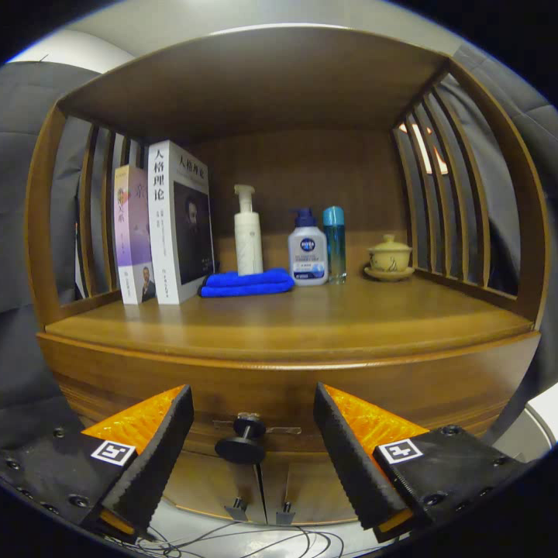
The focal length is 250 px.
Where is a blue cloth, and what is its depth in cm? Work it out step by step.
Location: (273, 281)
Edges: (202, 287), (292, 279)
Apparent size = sqrt((292 - 202)**2 + (287 - 279)**2) = 90 px
Actual size ~ 13.0 cm
Distance from the camera = focal length * actual size / apparent size = 250 * 13.0 / 90 = 36.1 cm
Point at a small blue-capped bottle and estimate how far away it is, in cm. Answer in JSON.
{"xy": [332, 214], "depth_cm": 38.2}
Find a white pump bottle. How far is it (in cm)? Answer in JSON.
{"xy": [246, 218], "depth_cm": 40.5}
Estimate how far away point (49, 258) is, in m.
0.24
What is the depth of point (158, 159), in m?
0.30
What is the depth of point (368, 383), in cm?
15.5
